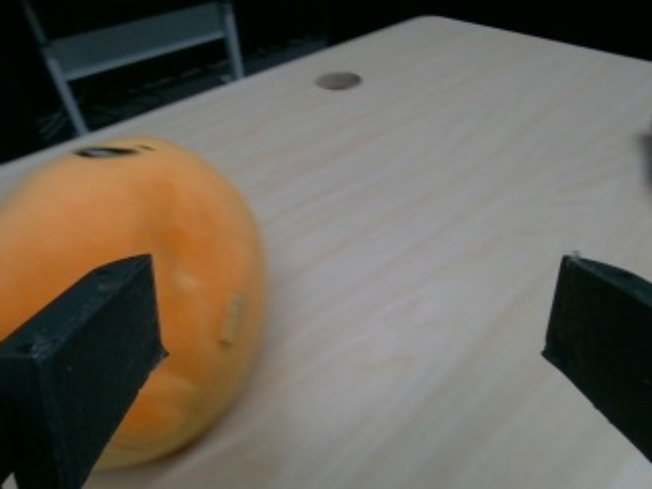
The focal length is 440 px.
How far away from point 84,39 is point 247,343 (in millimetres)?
1974

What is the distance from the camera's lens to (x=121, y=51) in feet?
5.86

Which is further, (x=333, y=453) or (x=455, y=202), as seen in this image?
(x=455, y=202)

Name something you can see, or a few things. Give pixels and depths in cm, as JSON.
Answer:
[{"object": "plush", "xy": [84, 223], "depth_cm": 14.9}]

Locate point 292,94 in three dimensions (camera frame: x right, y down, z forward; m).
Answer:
(-0.035, -0.153, 0.451)

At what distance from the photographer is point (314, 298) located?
248mm

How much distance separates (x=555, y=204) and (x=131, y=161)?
263 millimetres

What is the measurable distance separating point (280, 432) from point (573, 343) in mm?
138

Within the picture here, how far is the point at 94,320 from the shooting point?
0.07m

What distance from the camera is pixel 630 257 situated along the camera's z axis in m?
0.26

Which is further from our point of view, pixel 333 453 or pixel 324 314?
pixel 324 314

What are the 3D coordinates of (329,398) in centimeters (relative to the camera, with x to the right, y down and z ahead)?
(0.1, 7.1, 20.3)

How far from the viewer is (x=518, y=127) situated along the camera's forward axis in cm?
37.8

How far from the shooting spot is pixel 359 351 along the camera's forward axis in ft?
0.72

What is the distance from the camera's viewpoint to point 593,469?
175 millimetres

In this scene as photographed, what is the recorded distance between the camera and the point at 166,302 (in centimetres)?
15.5

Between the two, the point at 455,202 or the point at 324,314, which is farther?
the point at 455,202

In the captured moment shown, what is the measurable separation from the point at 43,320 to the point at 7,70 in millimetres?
1668
